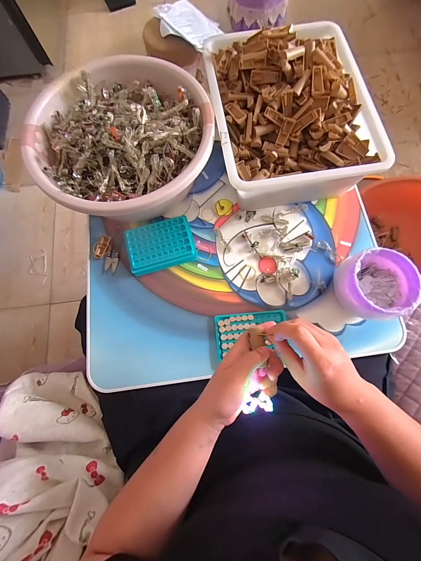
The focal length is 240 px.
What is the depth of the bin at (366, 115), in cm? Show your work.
Edges: (292, 25), (329, 197)
True size: about 36.0 cm
Size in pixels = sqrt((329 - 292)^2 + (197 - 25)^2) = 176 px
Depth = focal length * true size / size in pixels = 240 * 36.0 / 176 = 49.1 cm
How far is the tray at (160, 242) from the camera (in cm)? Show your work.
Edges: (127, 253), (192, 236)
True size: about 13.7 cm
Size in pixels = sqrt((192 - 127)^2 + (253 - 236)^2) = 67 px
Depth = focal length * true size / size in pixels = 240 * 13.7 / 67 = 49.1 cm
